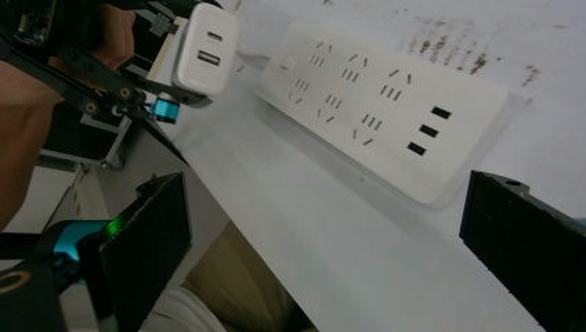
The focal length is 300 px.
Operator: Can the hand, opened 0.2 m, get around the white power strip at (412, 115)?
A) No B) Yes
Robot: B
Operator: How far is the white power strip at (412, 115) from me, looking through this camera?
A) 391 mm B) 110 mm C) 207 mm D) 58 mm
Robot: C
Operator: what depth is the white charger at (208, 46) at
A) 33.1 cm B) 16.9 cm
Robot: B
